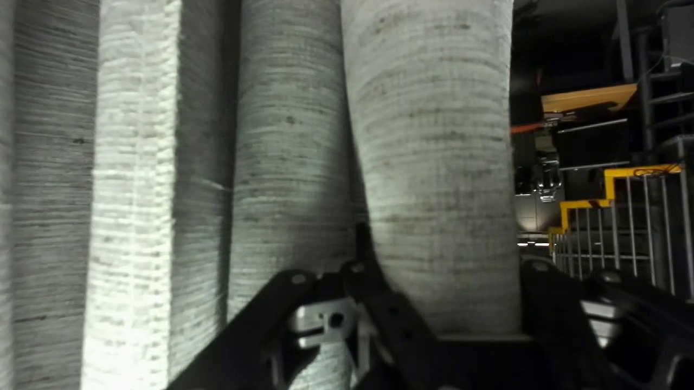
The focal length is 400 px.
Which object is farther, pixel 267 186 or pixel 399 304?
pixel 267 186

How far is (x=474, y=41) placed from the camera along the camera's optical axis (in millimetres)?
117

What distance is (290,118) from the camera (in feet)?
0.467

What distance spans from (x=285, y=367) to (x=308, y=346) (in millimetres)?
12

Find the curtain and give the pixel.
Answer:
(434, 136)

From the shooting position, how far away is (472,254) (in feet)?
0.364

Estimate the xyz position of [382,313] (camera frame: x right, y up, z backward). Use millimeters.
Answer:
(8, -28, -96)

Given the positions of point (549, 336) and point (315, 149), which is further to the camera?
point (315, 149)

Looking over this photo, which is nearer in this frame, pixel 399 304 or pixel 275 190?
pixel 399 304

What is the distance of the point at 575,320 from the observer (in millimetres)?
93

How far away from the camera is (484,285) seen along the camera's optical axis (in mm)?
111

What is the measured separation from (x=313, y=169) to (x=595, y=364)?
0.099m

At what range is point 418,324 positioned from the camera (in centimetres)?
9.2

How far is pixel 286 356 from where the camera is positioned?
113 millimetres

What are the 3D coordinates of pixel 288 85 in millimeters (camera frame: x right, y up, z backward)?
(-22, 40, -143)

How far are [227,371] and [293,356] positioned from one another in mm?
36

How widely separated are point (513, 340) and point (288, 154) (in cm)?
9.1

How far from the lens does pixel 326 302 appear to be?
0.116 m
